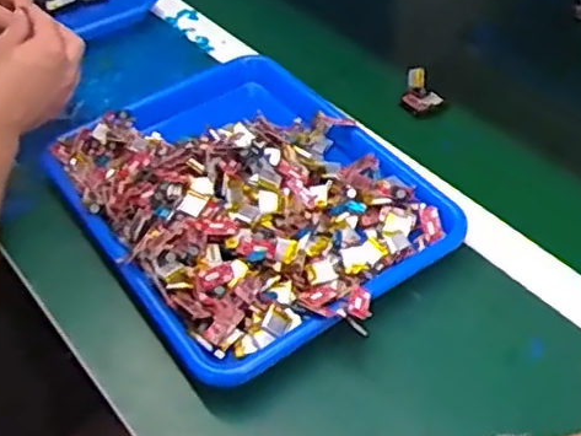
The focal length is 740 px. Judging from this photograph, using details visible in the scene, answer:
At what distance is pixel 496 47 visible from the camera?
1.157 meters

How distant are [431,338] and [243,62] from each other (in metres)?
0.344

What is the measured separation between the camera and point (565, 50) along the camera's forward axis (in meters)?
1.101

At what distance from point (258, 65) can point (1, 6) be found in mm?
256

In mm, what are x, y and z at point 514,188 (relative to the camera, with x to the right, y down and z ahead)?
(233, -31, 757)

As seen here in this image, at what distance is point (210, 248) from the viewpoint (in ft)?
1.863

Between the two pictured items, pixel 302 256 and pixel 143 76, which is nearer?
pixel 302 256

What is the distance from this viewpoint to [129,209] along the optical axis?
0.603 m

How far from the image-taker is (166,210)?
0.584 metres

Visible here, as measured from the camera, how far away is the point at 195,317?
541 millimetres

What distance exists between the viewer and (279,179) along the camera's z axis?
0.611 metres

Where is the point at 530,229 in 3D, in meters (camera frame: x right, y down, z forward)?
(0.257, 0.012, 0.780)

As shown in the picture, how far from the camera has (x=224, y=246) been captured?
571 mm

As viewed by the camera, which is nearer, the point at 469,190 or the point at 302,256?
the point at 302,256

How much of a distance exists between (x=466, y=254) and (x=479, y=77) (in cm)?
67.4

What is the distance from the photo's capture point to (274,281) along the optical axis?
0.558m

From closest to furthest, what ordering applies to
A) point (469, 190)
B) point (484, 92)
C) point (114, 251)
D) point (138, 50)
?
point (114, 251)
point (469, 190)
point (138, 50)
point (484, 92)

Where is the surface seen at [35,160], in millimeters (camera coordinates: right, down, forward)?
(-235, -53, 697)

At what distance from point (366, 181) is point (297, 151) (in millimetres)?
64

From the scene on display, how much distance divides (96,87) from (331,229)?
0.329 meters

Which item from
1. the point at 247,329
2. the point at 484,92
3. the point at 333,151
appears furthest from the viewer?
the point at 484,92

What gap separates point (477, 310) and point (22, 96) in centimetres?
41.6

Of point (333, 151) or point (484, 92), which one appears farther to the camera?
point (484, 92)
